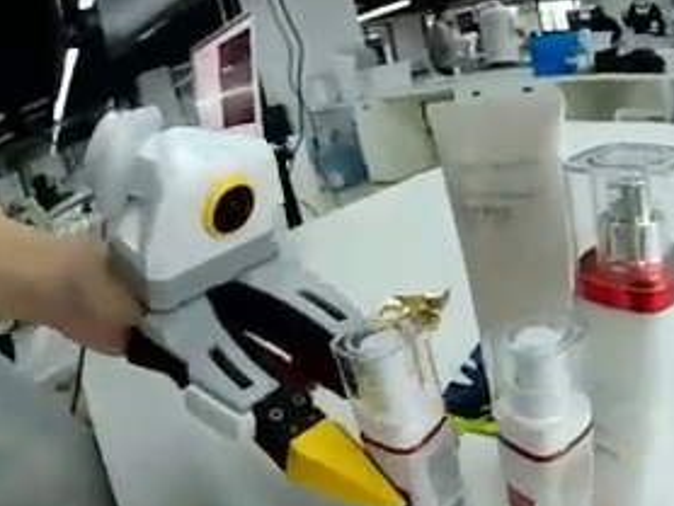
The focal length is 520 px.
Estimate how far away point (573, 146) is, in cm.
94.3
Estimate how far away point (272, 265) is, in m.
0.245
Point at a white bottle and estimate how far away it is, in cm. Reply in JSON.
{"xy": [544, 405], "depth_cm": 15.7}
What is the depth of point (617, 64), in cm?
235.0
